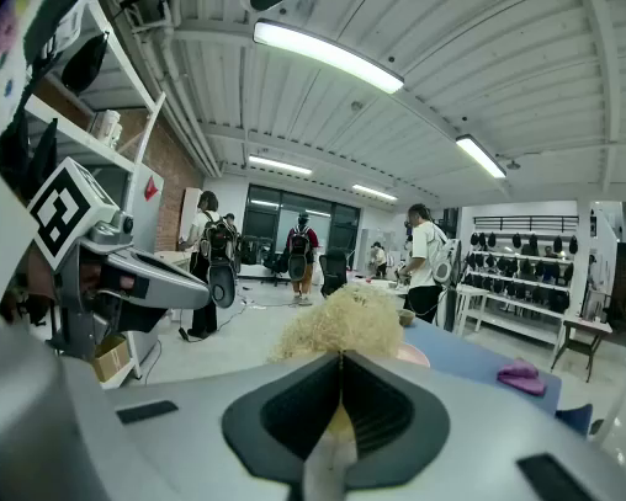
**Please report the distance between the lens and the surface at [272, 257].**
Estimated at 4.58 meters.

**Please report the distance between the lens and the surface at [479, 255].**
Estimated at 2.61 meters.

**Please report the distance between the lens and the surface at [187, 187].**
Estimated at 3.10 meters.

